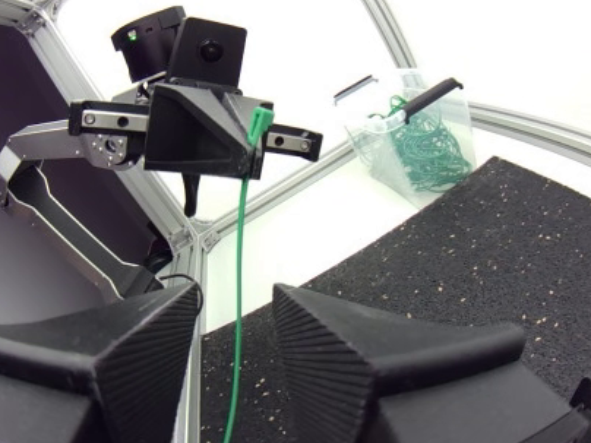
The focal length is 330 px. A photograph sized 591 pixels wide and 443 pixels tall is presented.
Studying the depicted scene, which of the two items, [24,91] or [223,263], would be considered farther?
[24,91]

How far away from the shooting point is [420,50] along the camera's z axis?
720mm

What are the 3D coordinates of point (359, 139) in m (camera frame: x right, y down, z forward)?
(0.121, -0.149, 0.598)

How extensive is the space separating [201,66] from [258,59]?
1.952ft

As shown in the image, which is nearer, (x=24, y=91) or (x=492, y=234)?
(x=492, y=234)

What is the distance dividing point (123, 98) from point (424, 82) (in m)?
0.53

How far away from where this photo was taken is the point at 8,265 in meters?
1.17

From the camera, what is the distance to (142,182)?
713 millimetres

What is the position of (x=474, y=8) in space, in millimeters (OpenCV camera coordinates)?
(353, -378, 457)

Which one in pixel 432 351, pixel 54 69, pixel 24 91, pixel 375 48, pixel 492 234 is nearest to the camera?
pixel 432 351

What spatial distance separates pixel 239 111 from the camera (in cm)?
16.6

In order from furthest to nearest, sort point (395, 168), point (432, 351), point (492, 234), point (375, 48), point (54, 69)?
point (375, 48)
point (54, 69)
point (395, 168)
point (492, 234)
point (432, 351)

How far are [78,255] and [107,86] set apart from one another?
19.20 inches

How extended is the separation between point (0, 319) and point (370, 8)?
1788 mm

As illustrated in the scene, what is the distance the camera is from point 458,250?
0.40m

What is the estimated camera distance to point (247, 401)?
0.37 metres

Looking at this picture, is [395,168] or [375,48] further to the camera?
[375,48]

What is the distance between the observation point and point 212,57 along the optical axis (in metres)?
0.19

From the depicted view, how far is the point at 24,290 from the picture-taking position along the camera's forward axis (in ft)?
3.95

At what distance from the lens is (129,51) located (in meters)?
0.22

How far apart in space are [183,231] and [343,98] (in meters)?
0.49

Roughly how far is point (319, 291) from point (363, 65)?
23.53 inches

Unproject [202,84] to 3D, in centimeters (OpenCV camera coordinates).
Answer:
(-5.8, -8.9, 19.5)
